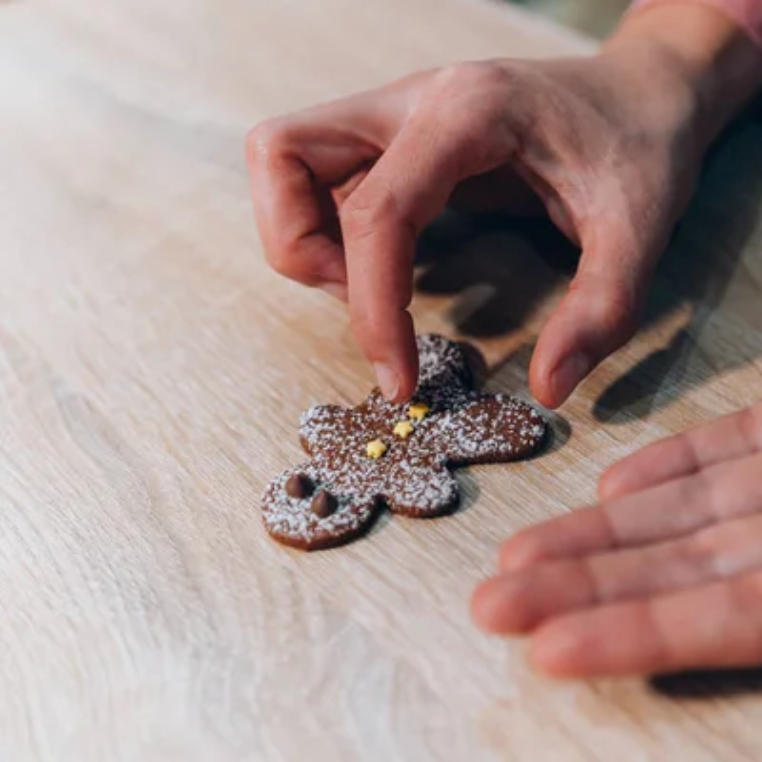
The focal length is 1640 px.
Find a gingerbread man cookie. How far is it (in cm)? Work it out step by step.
Location: (395, 454)
Opposite edges: (263, 521), (509, 397)
Apparent size = √((509 - 263)² + (521 - 397)²) = 275 px
Real size ≈ 7.3 cm
Depth = focal length · real size / apparent size = 1640 · 7.3 / 275 = 43.5 cm
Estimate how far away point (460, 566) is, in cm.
41.1
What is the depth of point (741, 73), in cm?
52.1
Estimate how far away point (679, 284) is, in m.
0.486
